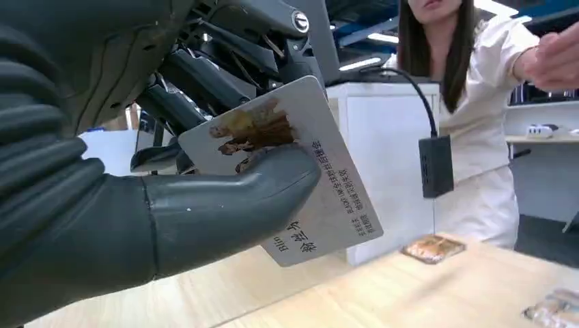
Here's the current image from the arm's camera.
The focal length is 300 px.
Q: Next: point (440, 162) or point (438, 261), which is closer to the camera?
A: Point (440, 162)
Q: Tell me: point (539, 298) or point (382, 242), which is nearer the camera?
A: Point (539, 298)
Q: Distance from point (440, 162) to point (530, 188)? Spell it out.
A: Two hundred three centimetres
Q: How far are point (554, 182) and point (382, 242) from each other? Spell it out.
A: One hundred ninety-five centimetres
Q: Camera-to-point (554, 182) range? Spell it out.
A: One hundred seventy-six centimetres
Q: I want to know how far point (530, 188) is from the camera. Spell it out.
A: One hundred eighty-five centimetres
